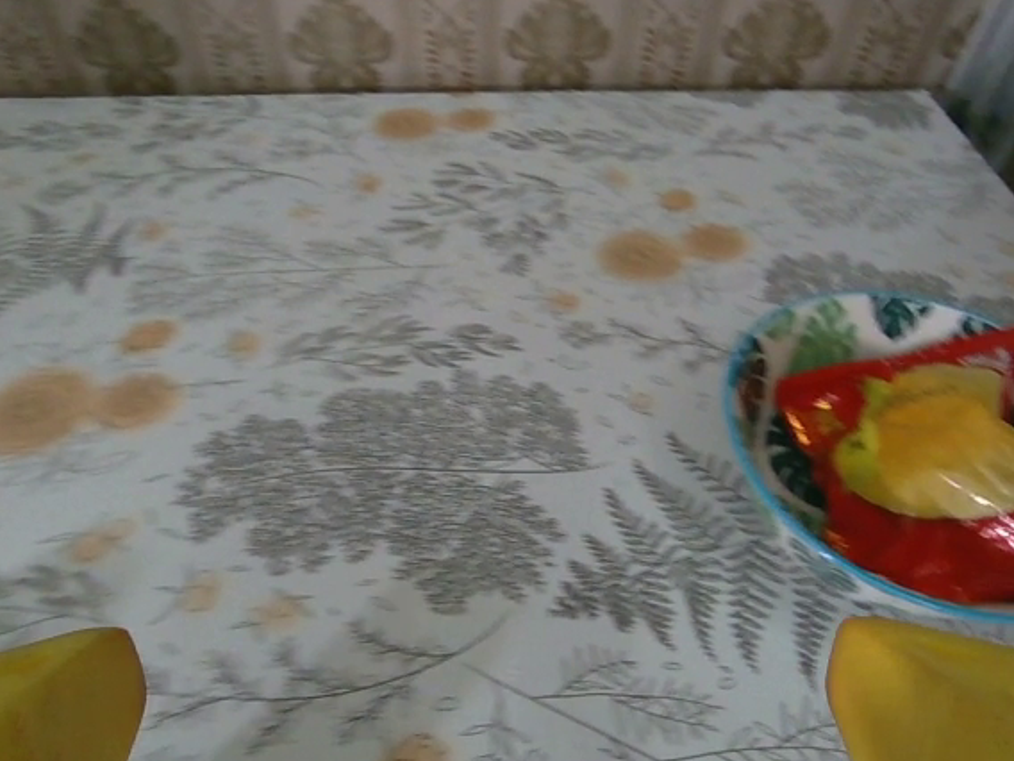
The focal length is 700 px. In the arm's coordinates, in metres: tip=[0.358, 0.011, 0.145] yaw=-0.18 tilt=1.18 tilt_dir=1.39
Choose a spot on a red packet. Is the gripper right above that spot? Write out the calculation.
Red packet: pixel (938, 485)
Going straight down, the gripper lands: below the image
Offset right in the image: about 0.129 m
Offset up in the image: about 0.074 m
Image right, in the arm's axes = (cos(yaw), sin(yaw)) = (cos(-0.18), sin(-0.18)) = (0.984, -0.179)
Image up, in the arm's axes = (-sin(yaw), cos(yaw)) = (0.179, 0.984)
Move = offset right * image right + offset up * image up = 0.129 * (0.984, -0.179) + 0.074 * (0.179, 0.984) = (0.140, 0.050) m
Goal = tip + move = (0.358, 0.011) + (0.140, 0.050) = (0.498, 0.061) m
Distance to move = sqrt(0.140^2 + 0.050^2) = 0.149 m
Lined up (within 0.02 m)? 0.149 >= 0.02, so no
